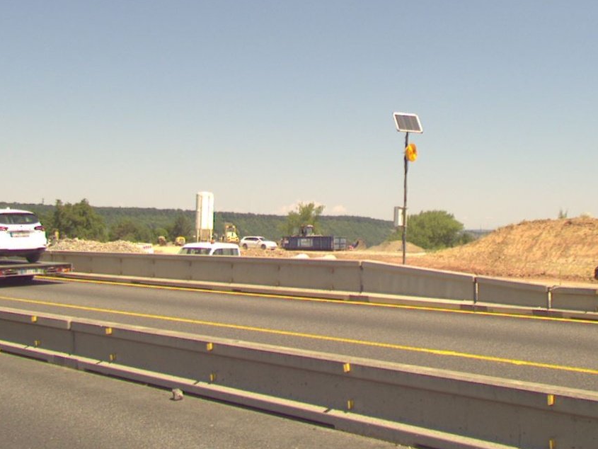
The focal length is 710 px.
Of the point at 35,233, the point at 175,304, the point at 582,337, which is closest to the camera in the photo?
the point at 582,337

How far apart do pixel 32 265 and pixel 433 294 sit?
11.4 metres

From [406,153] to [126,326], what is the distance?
6.42 meters

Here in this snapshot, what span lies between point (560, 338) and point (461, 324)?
5.50 ft

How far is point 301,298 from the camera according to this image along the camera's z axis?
48.5ft

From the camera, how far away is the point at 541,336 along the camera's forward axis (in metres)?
9.24

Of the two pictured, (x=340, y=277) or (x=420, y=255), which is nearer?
(x=340, y=277)

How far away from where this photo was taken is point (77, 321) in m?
11.3

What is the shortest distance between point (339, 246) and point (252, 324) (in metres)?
62.4

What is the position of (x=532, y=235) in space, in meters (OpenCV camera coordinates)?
(19.56, 0.89, 58.95)

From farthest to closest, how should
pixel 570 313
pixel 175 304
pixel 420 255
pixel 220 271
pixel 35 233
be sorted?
1. pixel 420 255
2. pixel 35 233
3. pixel 220 271
4. pixel 175 304
5. pixel 570 313

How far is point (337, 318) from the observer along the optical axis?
1153 centimetres

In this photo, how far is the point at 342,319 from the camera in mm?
11159

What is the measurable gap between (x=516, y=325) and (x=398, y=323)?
5.67ft

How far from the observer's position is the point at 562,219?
5945 cm

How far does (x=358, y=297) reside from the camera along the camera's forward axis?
13709mm

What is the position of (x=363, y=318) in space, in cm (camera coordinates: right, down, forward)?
(103, 145, 1126)

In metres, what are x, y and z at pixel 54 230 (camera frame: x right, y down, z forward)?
(-6.44, 0.16, 18.63)

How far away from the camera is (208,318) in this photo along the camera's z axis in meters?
11.6

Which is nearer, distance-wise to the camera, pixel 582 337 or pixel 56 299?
pixel 582 337

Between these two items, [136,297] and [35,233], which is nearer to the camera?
[136,297]

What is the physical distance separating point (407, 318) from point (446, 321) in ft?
2.33

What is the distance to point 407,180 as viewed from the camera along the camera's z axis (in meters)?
14.0
